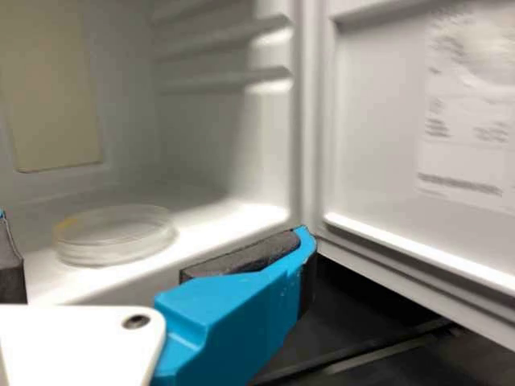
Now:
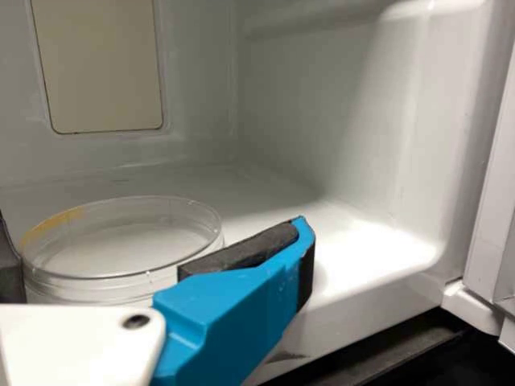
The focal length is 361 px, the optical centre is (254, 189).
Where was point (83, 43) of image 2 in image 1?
[38, 103]
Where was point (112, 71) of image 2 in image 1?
[61, 122]
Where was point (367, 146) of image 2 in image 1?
[247, 162]
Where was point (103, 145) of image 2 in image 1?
[56, 177]
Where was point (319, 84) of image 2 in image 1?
[216, 126]
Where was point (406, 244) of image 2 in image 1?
[272, 213]
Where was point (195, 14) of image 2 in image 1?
[122, 78]
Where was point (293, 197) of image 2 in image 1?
[207, 198]
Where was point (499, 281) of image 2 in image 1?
[315, 222]
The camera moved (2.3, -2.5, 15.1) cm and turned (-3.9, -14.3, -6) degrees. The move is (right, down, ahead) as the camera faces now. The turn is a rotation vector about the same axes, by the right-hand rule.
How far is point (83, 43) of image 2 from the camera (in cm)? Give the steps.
Match in image 1: (38, 103)
Lens distortion: small
Without the rotation = (38, 103) rotated by (3.9, 14.3, 6) degrees = (154, 71)
Shift in x = 154 - 83 = 71 px
Pixels from centre = 154 - 254 = -100 px
Depth = (focal length * move right - pixels from centre * move ahead) / shift = (361 * 2.3 - (-100) * 15.1) / 71 = (830.3 - (-1510)) / 71 = 2340.3 / 71 = 33.0 cm
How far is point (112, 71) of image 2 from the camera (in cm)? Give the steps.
Match in image 1: (61, 122)
Lens distortion: small
Without the rotation = (61, 122) rotated by (3.9, 14.3, 6) degrees = (171, 90)
Shift in x = 171 - 112 = 59 px
Pixels from centre = 171 - 254 = -83 px
Depth = (focal length * move right - pixels from centre * move ahead) / shift = (361 * 2.3 - (-83) * 15.1) / 59 = (830.3 - (-1253.3)) / 59 = 2083.6 / 59 = 35.3 cm
